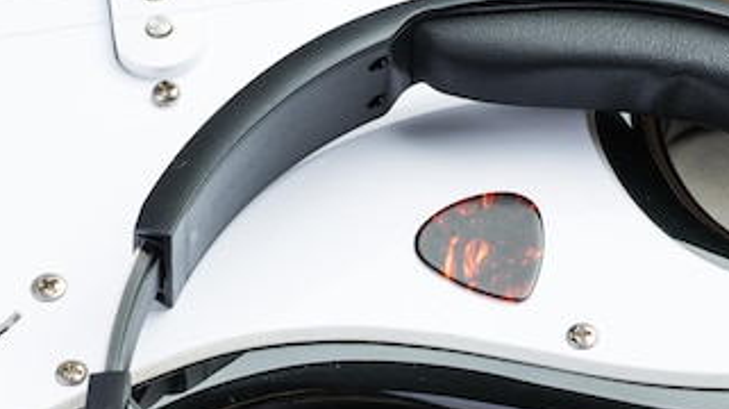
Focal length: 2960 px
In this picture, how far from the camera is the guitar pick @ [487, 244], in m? 0.698 m
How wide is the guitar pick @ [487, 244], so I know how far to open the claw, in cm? 2.4 cm
